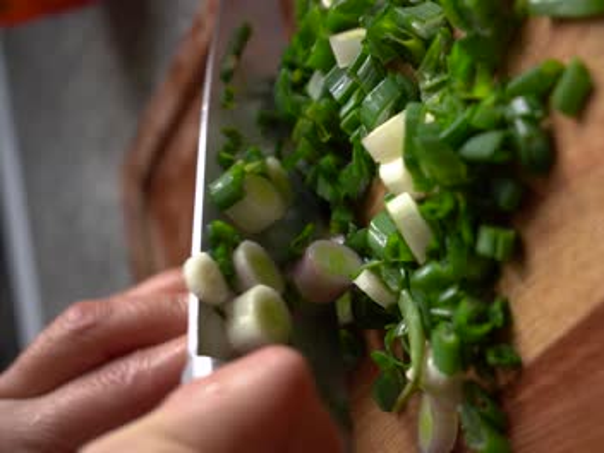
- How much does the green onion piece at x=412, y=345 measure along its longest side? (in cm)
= 3.0
